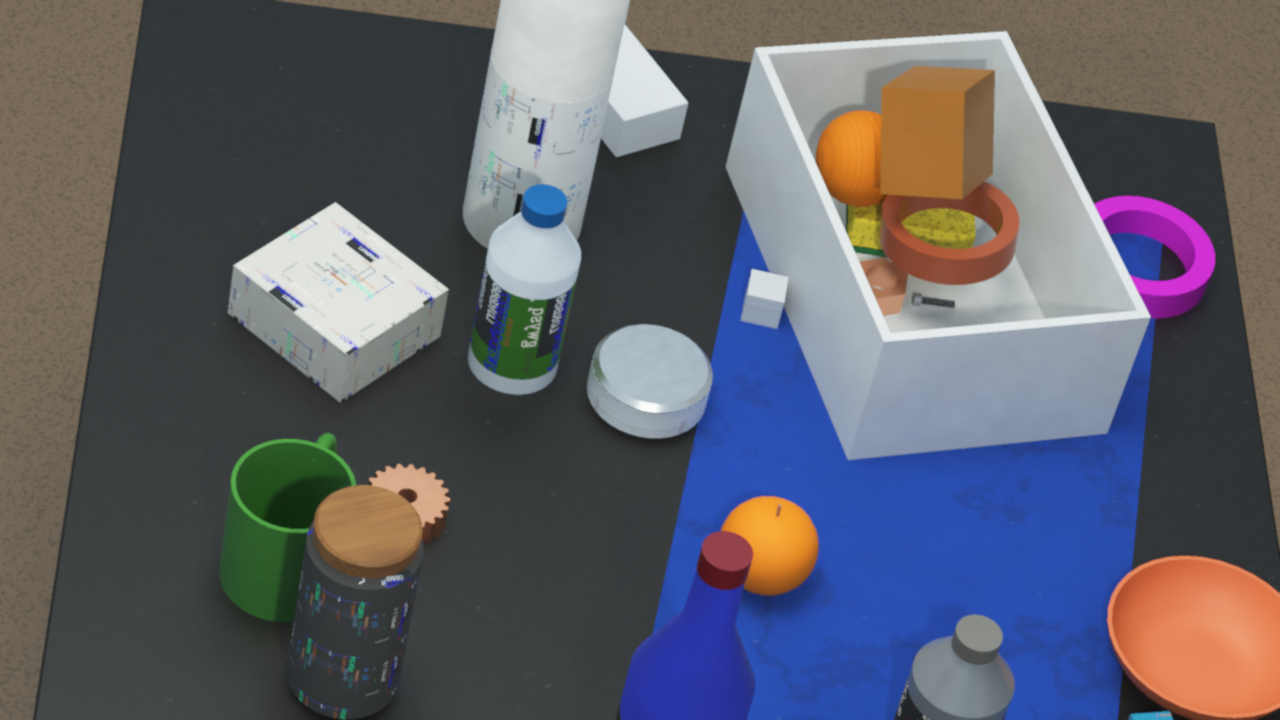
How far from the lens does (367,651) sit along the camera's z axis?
233.7cm

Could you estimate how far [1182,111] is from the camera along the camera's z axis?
13.031 feet

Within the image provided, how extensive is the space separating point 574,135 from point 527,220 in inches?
4.99

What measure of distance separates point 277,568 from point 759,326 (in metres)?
0.468

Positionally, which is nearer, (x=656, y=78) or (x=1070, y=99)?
(x=656, y=78)

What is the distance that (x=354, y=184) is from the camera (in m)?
2.736

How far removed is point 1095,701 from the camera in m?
2.505

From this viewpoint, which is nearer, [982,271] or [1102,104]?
[982,271]

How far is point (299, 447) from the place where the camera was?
7.977ft

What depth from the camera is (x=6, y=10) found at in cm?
377.6

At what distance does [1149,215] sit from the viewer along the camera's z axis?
9.270ft

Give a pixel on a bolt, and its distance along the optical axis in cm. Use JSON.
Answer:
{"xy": [931, 301], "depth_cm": 273.7}

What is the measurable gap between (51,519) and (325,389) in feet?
2.638

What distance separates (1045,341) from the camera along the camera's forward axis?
8.489 feet

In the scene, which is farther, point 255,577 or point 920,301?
point 920,301

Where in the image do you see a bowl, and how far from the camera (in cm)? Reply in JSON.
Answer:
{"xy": [1199, 637], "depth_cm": 255.6}

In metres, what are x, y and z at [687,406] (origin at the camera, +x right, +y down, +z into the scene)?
(0.033, 0.032, 2.589)

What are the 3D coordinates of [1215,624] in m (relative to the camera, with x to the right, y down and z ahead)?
(0.395, 0.182, 2.563)

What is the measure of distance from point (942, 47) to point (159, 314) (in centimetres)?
61.7
